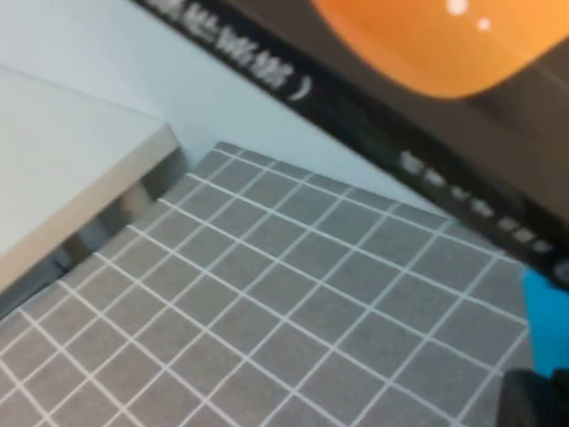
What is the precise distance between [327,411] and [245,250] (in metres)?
0.17

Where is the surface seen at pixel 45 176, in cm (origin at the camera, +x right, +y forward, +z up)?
(-26.7, 73.9, 4.1)

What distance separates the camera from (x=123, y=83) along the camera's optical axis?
76.0 cm

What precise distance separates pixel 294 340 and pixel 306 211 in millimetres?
131

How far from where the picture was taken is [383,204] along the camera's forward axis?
1.732 ft

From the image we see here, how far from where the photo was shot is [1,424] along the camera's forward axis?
0.48 meters

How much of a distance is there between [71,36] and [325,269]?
459mm

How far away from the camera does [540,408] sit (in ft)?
0.32

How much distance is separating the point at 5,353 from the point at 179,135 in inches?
12.38

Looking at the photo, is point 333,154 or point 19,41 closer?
point 333,154

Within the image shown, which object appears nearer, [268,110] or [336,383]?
[336,383]

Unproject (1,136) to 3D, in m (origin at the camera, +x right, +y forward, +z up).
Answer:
(-0.360, 0.846, 0.098)

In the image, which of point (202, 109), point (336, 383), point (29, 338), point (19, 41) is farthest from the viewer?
point (19, 41)

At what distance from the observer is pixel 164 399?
0.45m

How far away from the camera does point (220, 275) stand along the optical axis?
526 millimetres

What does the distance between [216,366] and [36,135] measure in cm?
48.8

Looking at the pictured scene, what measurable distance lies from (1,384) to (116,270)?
12.7cm

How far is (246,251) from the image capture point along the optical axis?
536 millimetres

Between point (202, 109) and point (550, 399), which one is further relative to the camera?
point (202, 109)

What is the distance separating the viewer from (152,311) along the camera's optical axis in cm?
51.9

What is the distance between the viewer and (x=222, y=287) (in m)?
0.52

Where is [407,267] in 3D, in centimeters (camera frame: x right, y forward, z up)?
(8.9, 47.2, -3.9)

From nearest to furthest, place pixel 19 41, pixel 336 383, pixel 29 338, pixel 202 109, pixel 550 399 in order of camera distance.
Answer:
pixel 550 399 → pixel 336 383 → pixel 29 338 → pixel 202 109 → pixel 19 41
